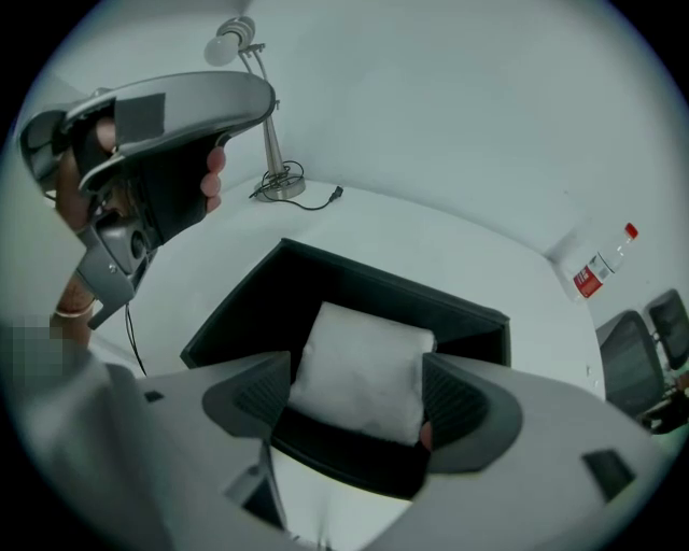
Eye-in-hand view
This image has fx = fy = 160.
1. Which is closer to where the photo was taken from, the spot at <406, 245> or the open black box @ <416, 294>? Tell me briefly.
Going with the open black box @ <416, 294>.
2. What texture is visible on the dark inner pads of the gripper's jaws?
The dark inner pads have a ridged texture.
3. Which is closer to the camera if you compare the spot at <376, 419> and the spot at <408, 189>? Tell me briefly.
The spot at <376, 419> is closer to the camera.
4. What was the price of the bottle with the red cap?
The photo cannot show that.
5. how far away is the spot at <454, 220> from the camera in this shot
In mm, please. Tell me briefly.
It's about 337 millimeters away.
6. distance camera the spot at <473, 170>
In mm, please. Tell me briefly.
Maybe 277 millimeters.
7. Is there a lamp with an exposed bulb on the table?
Yes, a lamp with an exposed bulb stands on the table.
